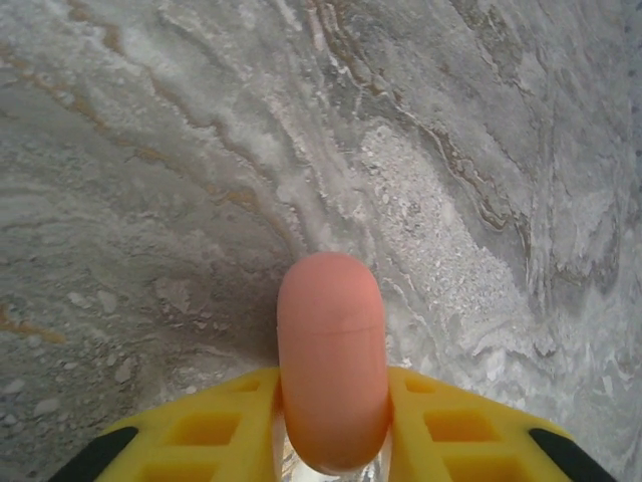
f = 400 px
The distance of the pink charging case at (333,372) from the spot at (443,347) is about 12.9 centimeters.
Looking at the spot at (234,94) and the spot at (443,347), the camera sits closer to the spot at (234,94).
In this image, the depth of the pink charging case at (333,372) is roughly 6.9 centimeters.
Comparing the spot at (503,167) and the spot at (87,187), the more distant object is the spot at (503,167).
